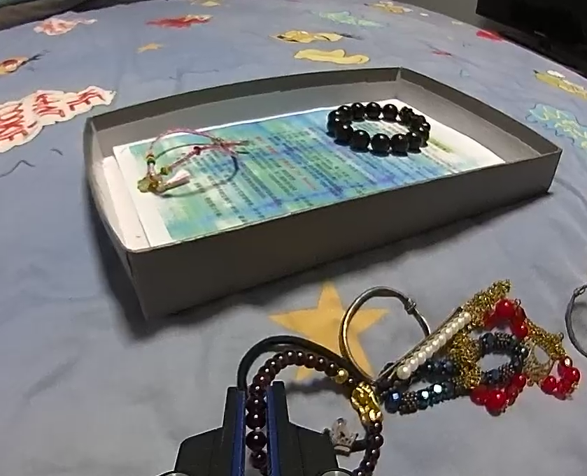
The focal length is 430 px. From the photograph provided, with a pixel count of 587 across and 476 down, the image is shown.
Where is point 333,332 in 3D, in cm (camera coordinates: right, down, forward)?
(1.8, 4.0, 18.3)

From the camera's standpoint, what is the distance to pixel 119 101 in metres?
0.39

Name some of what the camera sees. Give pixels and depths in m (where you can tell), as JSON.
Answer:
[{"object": "black bead bracelet", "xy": [379, 128]}, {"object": "dark purple bead bracelet", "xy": [308, 361]}, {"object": "thin string bracelet", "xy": [183, 155]}, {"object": "grey shallow box", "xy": [154, 269], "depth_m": 0.159}]

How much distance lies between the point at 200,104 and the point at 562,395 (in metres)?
0.31

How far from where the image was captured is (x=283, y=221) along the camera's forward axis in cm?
17.5

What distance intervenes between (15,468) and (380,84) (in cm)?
40.6

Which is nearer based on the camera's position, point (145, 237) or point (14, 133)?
point (145, 237)

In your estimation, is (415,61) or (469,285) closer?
(469,285)

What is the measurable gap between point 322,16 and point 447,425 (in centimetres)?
85.7

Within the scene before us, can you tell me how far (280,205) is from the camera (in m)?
0.25

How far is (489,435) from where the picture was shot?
6.19 inches

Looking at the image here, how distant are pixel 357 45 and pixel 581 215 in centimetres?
46.9

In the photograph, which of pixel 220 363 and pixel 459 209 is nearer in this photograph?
pixel 220 363

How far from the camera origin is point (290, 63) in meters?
0.50

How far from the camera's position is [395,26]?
0.81 meters

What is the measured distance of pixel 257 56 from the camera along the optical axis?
20.67 inches

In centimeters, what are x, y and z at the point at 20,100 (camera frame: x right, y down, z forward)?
(-30.9, -17.2, 41.0)

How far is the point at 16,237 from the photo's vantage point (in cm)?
22.1
